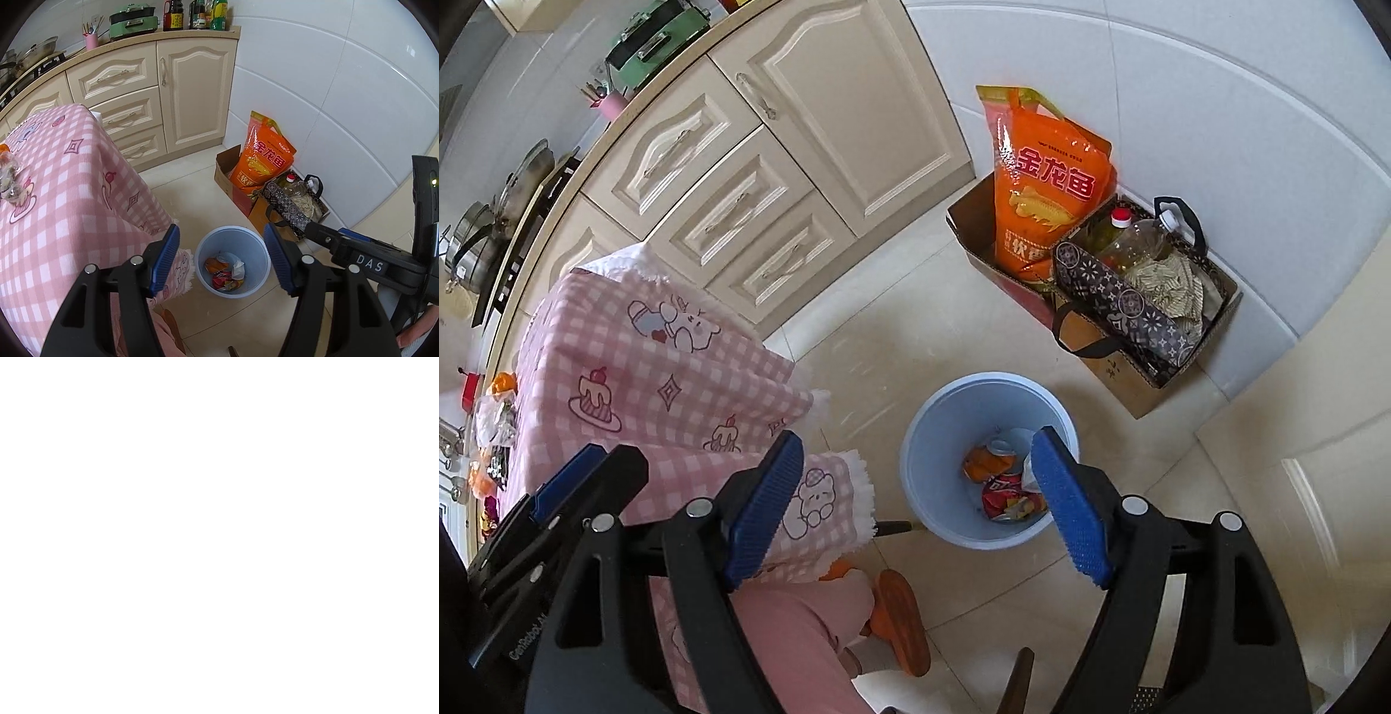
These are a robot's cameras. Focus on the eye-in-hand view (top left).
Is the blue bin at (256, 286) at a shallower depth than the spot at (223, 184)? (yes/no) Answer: Yes.
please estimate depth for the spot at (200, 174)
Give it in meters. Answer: 1.037m.
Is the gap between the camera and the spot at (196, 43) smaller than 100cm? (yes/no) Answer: Yes.
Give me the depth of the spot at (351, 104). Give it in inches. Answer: 14.8in.
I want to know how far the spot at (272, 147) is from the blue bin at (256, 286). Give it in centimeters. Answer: 57.3cm.
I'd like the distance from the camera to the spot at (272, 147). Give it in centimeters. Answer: 73.2cm.
